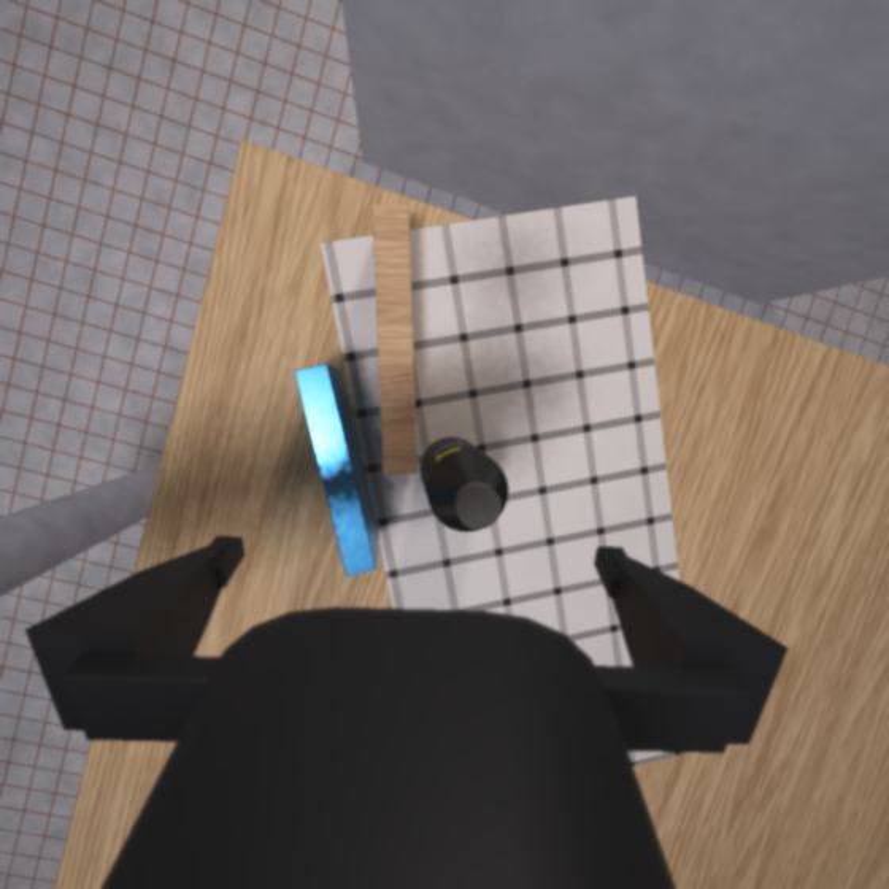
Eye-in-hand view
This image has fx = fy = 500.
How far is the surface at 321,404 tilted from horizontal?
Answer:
Approximately 0 degrees.
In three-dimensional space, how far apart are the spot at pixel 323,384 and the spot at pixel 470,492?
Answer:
Approximately 14 cm.
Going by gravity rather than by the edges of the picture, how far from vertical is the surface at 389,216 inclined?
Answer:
Approximately 90 degrees.
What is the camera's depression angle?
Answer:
Approximately 81 degrees.
